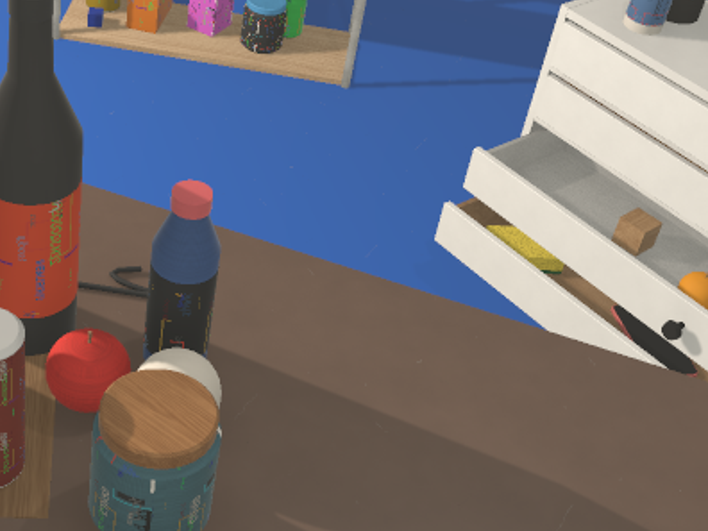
Question: At what distance from the camera does the jar at (154, 460) appear?
A. 46 centimeters
B. 78 centimeters
Answer: B. 78 centimeters

Question: Tell me whether pixel (220, 92) is closer to the camera than pixel (16, 383).
A. No
B. Yes
Answer: A. No

Question: What's the distance to pixel (265, 20) from the camera position?
A. 253 centimeters
B. 167 centimeters
Answer: A. 253 centimeters

Question: I'd like to know the distance between pixel (16, 383) and pixel (623, 145).
A. 129 centimeters
B. 61 centimeters
Answer: A. 129 centimeters

